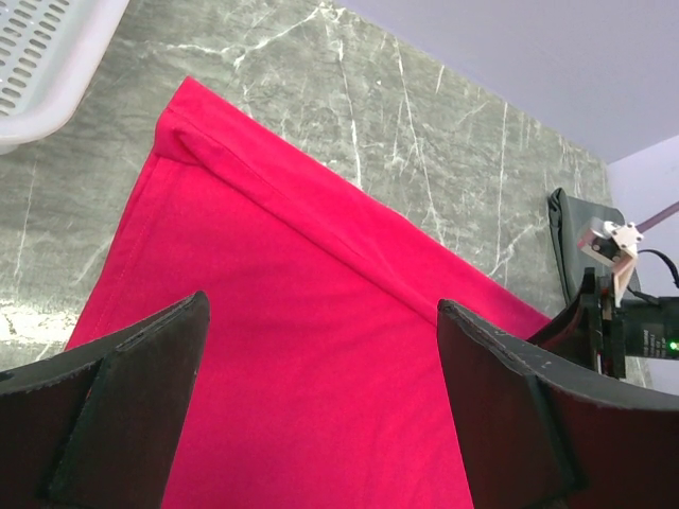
Please determine whether the point at [122, 389] is closer to the camera than the point at [598, 40].
yes
What distance separates the point at [510, 473] from the camera?
8.6 cm from the camera.
Any idea how far the point at [601, 275] is from the point at [155, 161]?
It comes to 43.3 cm.
how far is the point at [260, 300] from the point at [422, 323] in real life
About 18.8 cm, straight-line.
Depth of the point at [260, 300] from the viewer?
The depth is 35.7 cm.
quick q: the point at [601, 275] farther from cam than the point at [155, 161]?
yes
So how far away from us is the point at [422, 323] in this picture?
45.1 cm.
